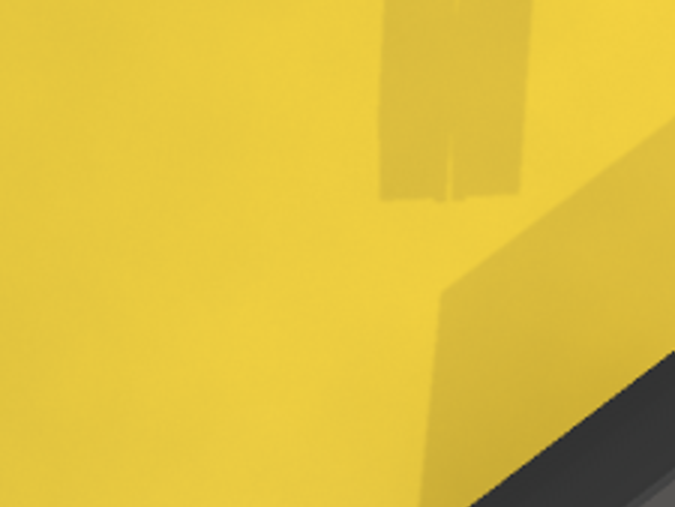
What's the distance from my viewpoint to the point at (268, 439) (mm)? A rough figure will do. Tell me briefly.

223 mm from the camera.

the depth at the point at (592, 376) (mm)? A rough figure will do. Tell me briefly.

Depth: 219 mm.

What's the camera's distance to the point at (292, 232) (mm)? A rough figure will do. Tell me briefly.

About 221 mm from the camera.

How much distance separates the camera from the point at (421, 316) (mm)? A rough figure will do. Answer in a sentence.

It's 220 mm away.

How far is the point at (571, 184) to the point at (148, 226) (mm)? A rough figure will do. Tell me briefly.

Roughly 72 mm.

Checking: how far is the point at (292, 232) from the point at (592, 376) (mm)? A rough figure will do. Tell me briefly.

Approximately 57 mm.

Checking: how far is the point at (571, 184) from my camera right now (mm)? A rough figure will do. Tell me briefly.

Looks like 216 mm.

